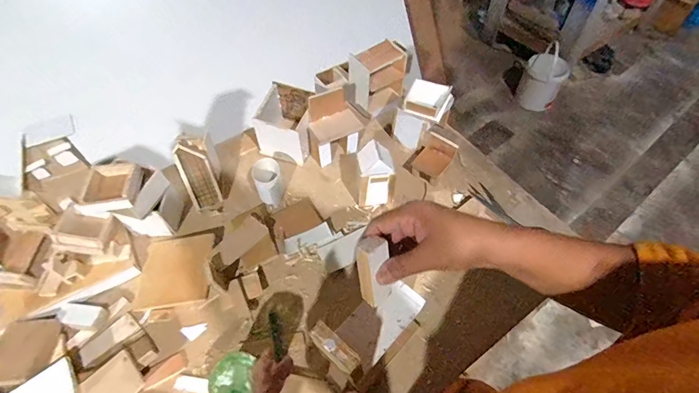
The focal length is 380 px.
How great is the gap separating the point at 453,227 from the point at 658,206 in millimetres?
1484

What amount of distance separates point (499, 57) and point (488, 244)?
1866 mm

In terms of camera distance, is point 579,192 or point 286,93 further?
point 579,192

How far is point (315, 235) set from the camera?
0.553 m

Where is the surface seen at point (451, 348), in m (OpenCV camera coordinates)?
(0.133, 0.197, 0.492)

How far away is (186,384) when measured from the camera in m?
0.449

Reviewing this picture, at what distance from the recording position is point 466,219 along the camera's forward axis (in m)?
0.338

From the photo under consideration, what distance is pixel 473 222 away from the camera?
0.337m

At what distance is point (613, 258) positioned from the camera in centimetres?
32.8

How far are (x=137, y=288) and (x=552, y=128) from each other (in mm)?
1807

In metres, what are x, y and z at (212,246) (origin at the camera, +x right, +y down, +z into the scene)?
(-0.195, 0.071, 0.538)

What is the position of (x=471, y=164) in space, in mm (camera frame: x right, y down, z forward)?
(203, -54, 631)

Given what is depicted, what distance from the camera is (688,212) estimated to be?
137.0 centimetres

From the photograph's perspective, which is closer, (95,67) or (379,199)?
(379,199)

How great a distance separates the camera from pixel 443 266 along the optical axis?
0.342m

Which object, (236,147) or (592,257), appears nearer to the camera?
(592,257)

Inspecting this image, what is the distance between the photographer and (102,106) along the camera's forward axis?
39.29 inches

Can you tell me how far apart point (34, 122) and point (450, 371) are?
1088 mm

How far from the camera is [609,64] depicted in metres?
1.684

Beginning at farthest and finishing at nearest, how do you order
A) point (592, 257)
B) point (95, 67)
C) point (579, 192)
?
point (579, 192)
point (95, 67)
point (592, 257)

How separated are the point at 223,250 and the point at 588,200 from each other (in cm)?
150.2

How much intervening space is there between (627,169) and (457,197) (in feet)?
4.689

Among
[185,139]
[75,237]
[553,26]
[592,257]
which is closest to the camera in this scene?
[592,257]
